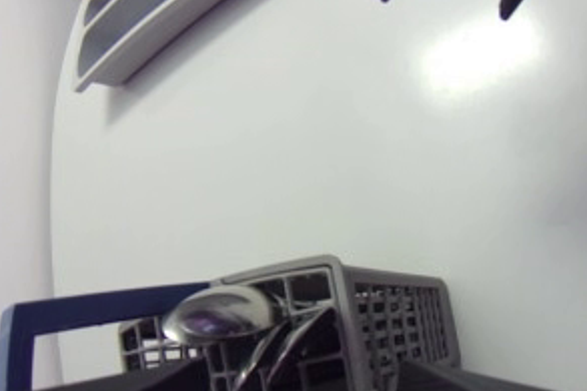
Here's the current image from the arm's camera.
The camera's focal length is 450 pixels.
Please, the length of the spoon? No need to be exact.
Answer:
4 cm
